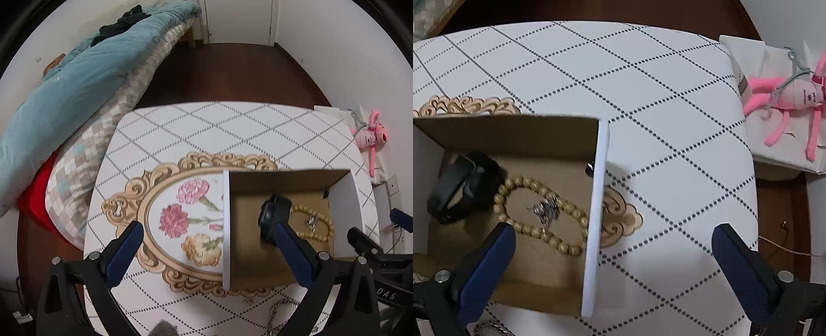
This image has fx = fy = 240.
<question>Which is farther out, the table located at (653, 88) or the open cardboard box located at (594, 223)?</question>
<answer>the table</answer>
<question>Which is farther out, the spot at (706, 170) or the pink plush toy located at (804, 100)?</question>
<answer>the pink plush toy located at (804, 100)</answer>
<question>Which is farther out, the spot at (695, 192) or the spot at (784, 75)?</question>
<answer>the spot at (784, 75)</answer>
<question>Which is farther out, the spot at (690, 134) or the spot at (467, 209)?</question>
<answer>the spot at (690, 134)</answer>
<question>Which is farther out, the spot at (623, 41) or the spot at (591, 145)?</question>
<answer>the spot at (623, 41)</answer>
<question>Please estimate how far the table located at (653, 88) lies from the spot at (784, 75). (Unit: centimetres)</question>
<answer>about 60.2 cm</answer>
<question>Give me the direct distance from the open cardboard box located at (594, 223) to the pink plush toy located at (804, 100). (Unit: centimetres)</question>
<answer>about 64.8 cm</answer>
